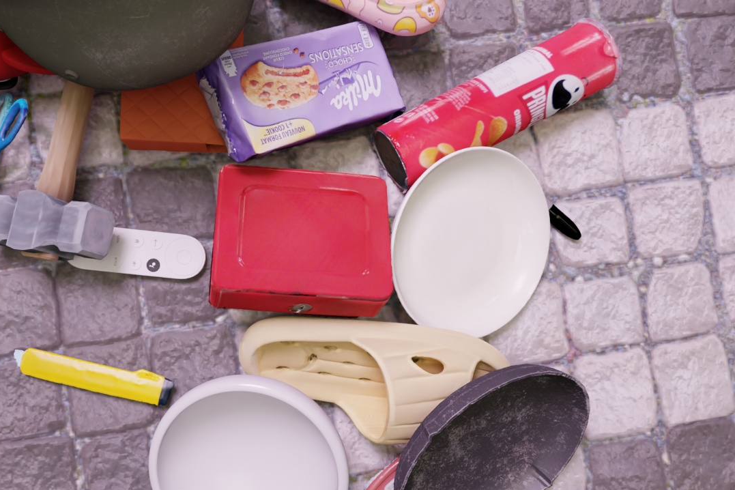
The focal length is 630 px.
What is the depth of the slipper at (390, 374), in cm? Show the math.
Edge pixels: (239, 347), (508, 365)
True size across the view: about 24.3 cm
Apparent size = sqrt((508 - 239)^2 + (365 - 347)^2) = 270 px
Distance from the camera = focal length * true size / apparent size = 630 * 24.3 / 270 = 56.7 cm
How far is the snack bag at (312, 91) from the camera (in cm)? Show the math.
Edge pixels: (211, 113), (388, 59)
True size across the view: about 17.0 cm
Apparent size = sqrt((388 - 211)^2 + (113 - 59)^2) = 185 px
Distance from the camera = focal length * true size / apparent size = 630 * 17.0 / 185 = 57.9 cm
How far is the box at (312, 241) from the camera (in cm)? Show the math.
Edge pixels: (213, 240), (390, 240)
True size across the view: about 16.0 cm
Apparent size = 390 - 213 = 177 px
Distance from the camera = focal length * true size / apparent size = 630 * 16.0 / 177 = 56.9 cm
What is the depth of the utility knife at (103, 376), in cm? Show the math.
Edge pixels: (14, 358), (170, 391)
True size across the view: about 15.2 cm
Apparent size = sqrt((170 - 14)^2 + (391 - 358)^2) = 159 px
Distance from the camera = focal length * true size / apparent size = 630 * 15.2 / 159 = 60.2 cm
